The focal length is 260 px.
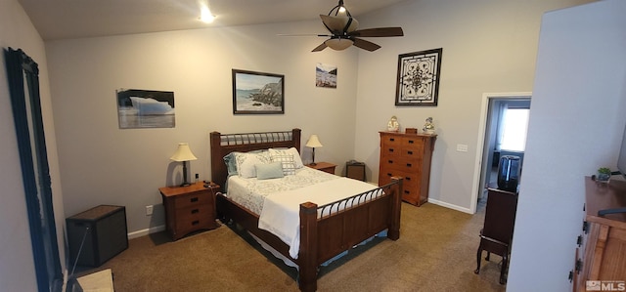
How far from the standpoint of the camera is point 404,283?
2.63 metres

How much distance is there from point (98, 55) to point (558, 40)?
4.28 m

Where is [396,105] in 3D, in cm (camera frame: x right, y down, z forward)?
(165, -79, 517)

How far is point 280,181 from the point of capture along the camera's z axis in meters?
3.68

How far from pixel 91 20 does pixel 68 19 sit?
18cm

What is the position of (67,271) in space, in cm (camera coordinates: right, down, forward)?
(-243, 124, 259)

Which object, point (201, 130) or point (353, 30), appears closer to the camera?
point (353, 30)

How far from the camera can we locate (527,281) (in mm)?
2021

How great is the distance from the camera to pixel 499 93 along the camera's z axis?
390cm

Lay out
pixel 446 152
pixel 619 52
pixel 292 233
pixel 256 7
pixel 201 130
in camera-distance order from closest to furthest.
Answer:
pixel 619 52 < pixel 292 233 < pixel 256 7 < pixel 201 130 < pixel 446 152

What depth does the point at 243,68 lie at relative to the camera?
416 cm

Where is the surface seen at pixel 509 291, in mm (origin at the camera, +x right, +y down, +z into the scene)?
(1585, 1178, 2121)

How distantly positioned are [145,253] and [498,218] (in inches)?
152

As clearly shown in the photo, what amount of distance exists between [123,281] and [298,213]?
184cm

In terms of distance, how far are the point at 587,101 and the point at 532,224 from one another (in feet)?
3.05

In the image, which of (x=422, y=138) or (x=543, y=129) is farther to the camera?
(x=422, y=138)

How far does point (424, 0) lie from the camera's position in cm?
459

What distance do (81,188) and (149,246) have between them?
1014mm

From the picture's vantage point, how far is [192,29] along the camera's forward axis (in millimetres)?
3594

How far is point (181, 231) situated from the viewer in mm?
3352

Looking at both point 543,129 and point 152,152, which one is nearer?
point 543,129

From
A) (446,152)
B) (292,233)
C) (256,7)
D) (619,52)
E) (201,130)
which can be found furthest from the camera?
(446,152)

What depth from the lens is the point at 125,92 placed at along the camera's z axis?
3164 mm
